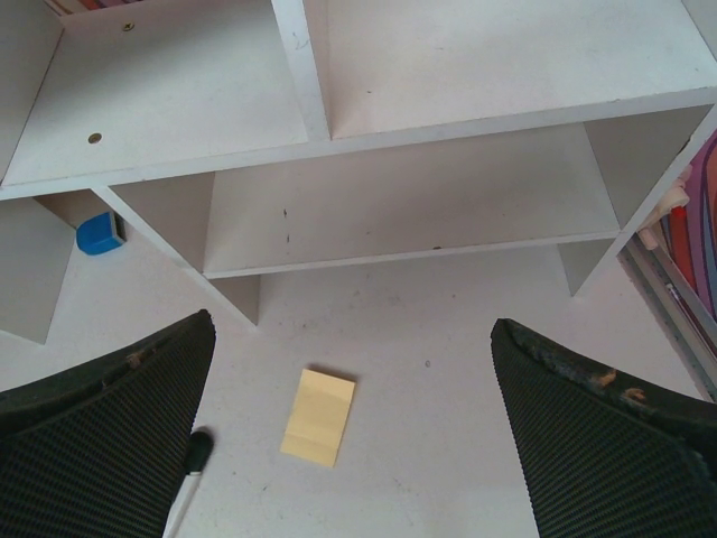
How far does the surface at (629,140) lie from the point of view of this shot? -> 11.3 inches.
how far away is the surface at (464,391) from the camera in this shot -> 15.6 inches.
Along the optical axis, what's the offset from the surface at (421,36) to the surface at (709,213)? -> 6.1 inches.
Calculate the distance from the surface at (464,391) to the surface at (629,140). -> 9.3 inches.
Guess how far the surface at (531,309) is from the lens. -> 16.5 inches.
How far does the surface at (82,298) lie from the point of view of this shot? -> 19.8 inches.
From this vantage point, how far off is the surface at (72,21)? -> 11.8 inches.
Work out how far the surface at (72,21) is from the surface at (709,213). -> 21.0 inches.
